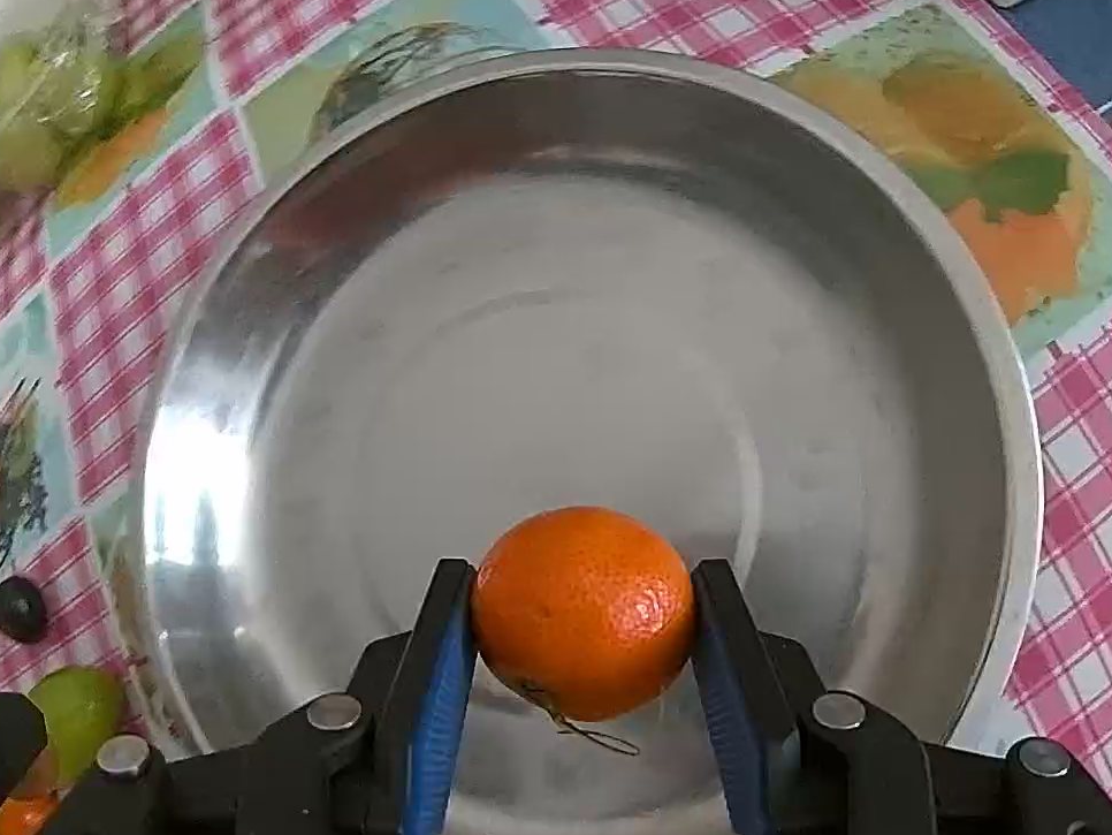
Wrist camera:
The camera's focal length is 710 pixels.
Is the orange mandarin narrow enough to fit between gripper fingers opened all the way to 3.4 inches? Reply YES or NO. YES.
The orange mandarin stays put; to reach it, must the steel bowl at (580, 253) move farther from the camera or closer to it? closer
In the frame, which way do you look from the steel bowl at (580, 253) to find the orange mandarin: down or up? down
